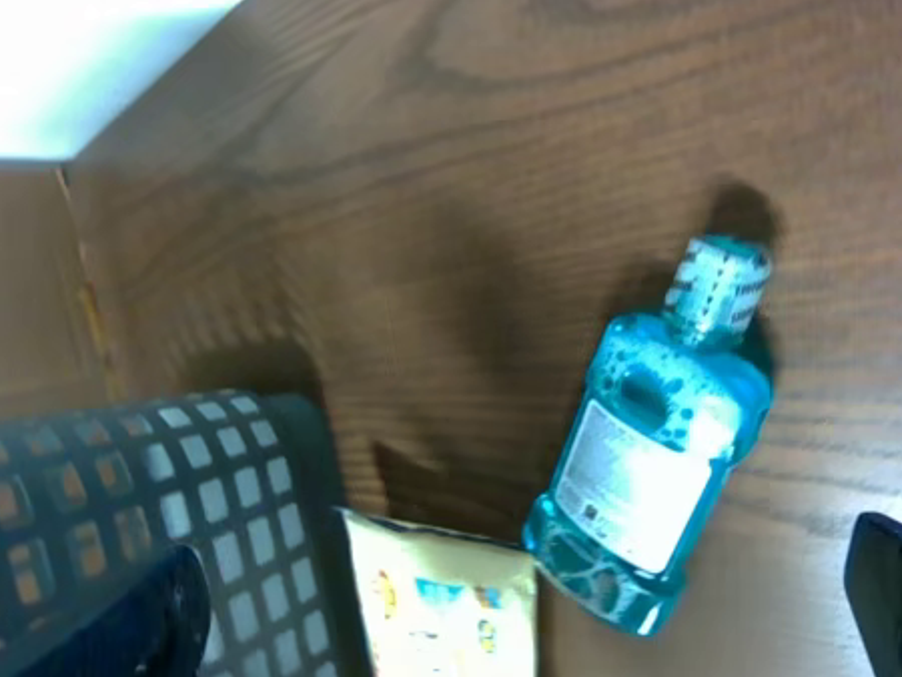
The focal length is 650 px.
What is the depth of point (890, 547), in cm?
8.3
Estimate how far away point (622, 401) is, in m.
0.26
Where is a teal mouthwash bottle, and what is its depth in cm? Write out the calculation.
Position in the image: (676, 403)
Edges: (583, 603), (743, 243)
Size in pixels = sqrt((743 - 583)^2 + (603 - 243)^2) = 394 px
True size ≈ 16.5 cm
Distance from the camera = focal length * true size / size in pixels = 650 * 16.5 / 394 = 27.2 cm
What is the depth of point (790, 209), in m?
0.24
